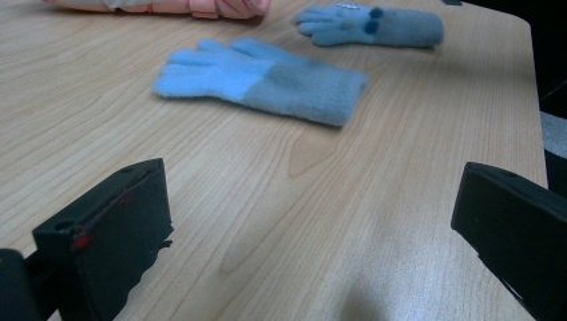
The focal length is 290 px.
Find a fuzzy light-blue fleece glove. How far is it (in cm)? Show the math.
Pixel: (246, 72)
Endpoints: (169, 61), (361, 93)
Span in pixels = sqrt((361 - 169)**2 + (93 - 61)**2) = 195 px
True span ~ 13.2 cm
Distance from the camera = focal length * true span / span in pixels = 290 * 13.2 / 195 = 19.6 cm
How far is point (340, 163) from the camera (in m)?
0.16
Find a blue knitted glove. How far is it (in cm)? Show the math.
Pixel: (337, 23)
Endpoints: (298, 23), (443, 27)
Span in pixels = sqrt((443 - 298)**2 + (27 - 23)**2) = 145 px
True span ~ 12.9 cm
Distance from the camera = focal length * true span / span in pixels = 290 * 12.9 / 145 = 25.8 cm
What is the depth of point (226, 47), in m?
0.22
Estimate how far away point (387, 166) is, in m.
0.16
